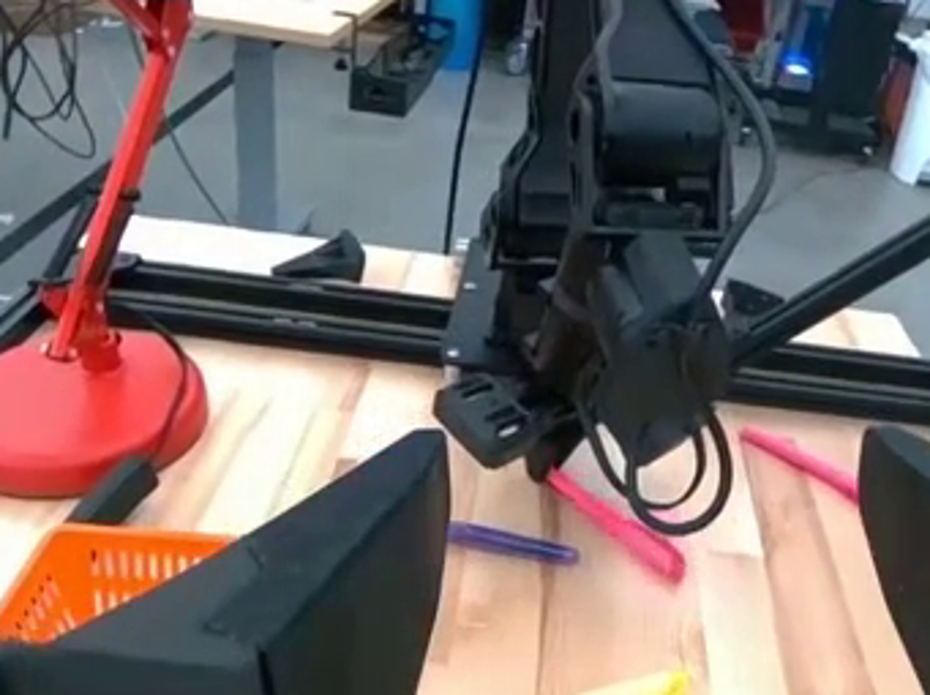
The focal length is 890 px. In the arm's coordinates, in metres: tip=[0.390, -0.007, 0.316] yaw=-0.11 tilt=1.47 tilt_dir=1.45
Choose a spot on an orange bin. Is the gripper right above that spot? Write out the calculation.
Orange bin: at (99, 568)
Spot straight below the gripper: below the image
Offset right in the image ≈ -0.211 m
Offset up in the image ≈ 0.239 m
Image right, in the arm's axes = (cos(yaw), sin(yaw)) = (cos(-0.11), sin(-0.11)) = (0.994, -0.110)
Image up, in the arm's axes = (-sin(yaw), cos(yaw)) = (0.110, 0.994)
Move = offset right × image right + offset up × image up = -0.211 × (0.994, -0.110) + 0.239 × (0.110, 0.994) = (-0.183, 0.261) m
Goal = tip + move = (0.390, -0.007) + (-0.183, 0.261) = (0.207, 0.254) m
Length of the move = √((-0.183)² + 0.261²) = 0.319 m
Lined up (within 0.02 m)? 0.319 ≥ 0.02, so no
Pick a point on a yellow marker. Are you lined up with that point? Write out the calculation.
Yellow marker: at (650, 693)
Spot straight below the gripper: below the image
Offset right in the image ≈ 0.068 m
Offset up in the image ≈ 0.235 m
Image right, in the arm's axes = (cos(yaw), sin(yaw)) = (cos(-0.11), sin(-0.11)) = (0.994, -0.110)
Image up, in the arm's axes = (-sin(yaw), cos(yaw)) = (0.110, 0.994)
Move = offset right × image right + offset up × image up = 0.068 × (0.994, -0.110) + 0.235 × (0.110, 0.994) = (0.093, 0.226) m
Goal = tip + move = (0.390, -0.007) + (0.093, 0.226) = (0.483, 0.219) m
Length of the move = √(0.093² + 0.226²) = 0.244 m
Lined up (within 0.02 m)? 0.244 ≥ 0.02, so no
